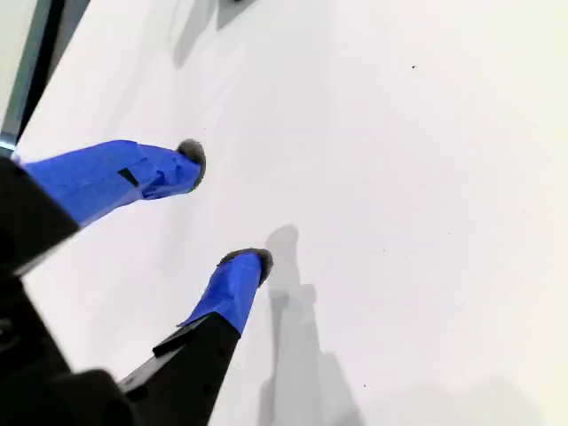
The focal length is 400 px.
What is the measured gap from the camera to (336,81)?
0.530 feet

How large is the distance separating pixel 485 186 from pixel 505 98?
0.026m

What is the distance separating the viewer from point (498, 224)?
10.7 cm

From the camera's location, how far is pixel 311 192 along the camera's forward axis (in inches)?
6.24

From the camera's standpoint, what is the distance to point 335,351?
136mm

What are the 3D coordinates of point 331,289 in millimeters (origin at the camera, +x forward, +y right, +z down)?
(142, 16, 27)

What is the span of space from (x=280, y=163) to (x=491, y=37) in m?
0.090

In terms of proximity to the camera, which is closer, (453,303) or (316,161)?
(453,303)

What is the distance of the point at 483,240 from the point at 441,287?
0.058 feet

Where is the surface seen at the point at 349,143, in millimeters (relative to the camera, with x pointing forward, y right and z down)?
(150, 23, -26)

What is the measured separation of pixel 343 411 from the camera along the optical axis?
0.128 m

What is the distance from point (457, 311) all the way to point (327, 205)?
0.196 ft

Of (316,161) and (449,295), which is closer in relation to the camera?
(449,295)

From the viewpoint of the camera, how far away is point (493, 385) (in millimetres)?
101

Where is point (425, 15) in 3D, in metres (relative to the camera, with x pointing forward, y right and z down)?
(0.138, 0.047, -0.067)

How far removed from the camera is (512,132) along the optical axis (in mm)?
109

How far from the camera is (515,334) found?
10.0 cm

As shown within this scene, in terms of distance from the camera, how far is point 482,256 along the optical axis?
10.9 centimetres

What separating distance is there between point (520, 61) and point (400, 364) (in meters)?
0.093
